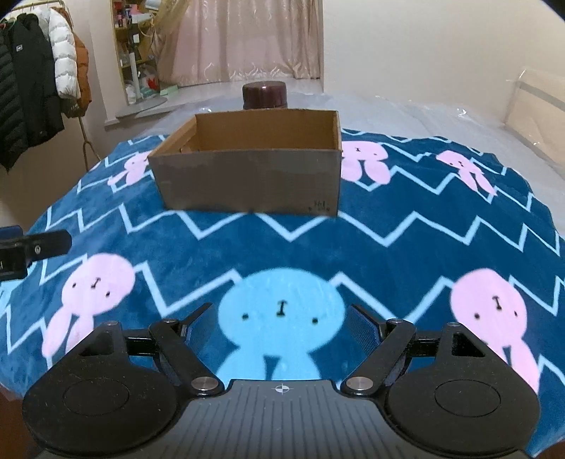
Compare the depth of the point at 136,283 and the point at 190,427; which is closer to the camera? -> The point at 190,427 is closer.
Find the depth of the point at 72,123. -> Maybe 1136 millimeters.
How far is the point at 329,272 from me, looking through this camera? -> The depth is 357 millimeters.
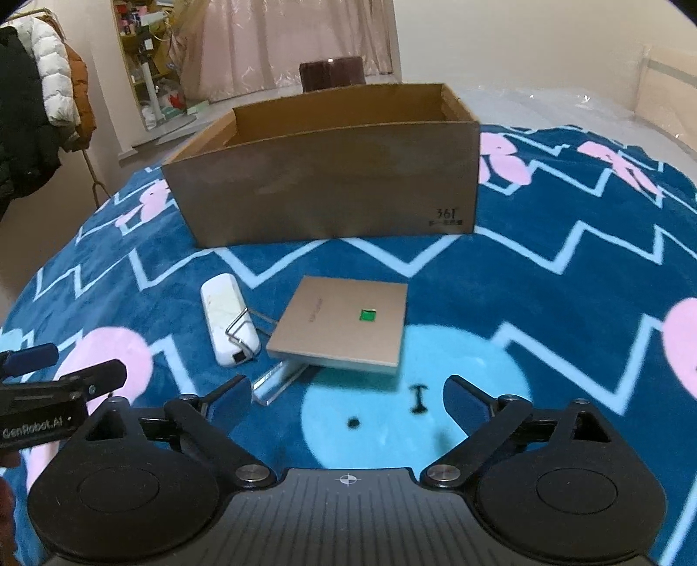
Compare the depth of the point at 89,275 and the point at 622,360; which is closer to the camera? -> The point at 622,360 is closer.
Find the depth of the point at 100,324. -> Maybe 296 millimeters.
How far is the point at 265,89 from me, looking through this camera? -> The depth is 1723 millimeters.
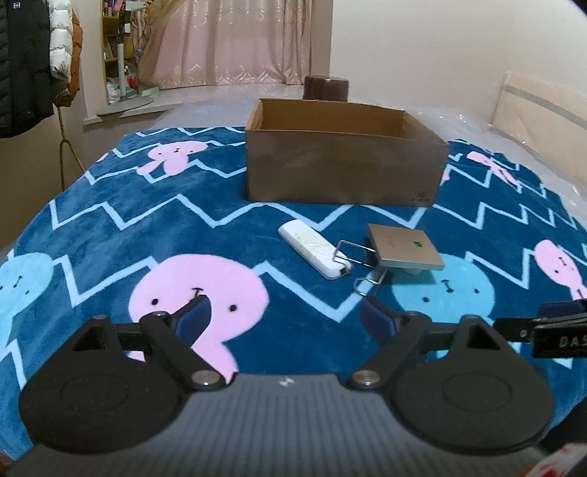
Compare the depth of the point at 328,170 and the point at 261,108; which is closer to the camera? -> The point at 328,170 is closer.
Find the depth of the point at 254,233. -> Maybe 372 millimeters.
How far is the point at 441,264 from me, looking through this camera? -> The depth is 286 millimeters.
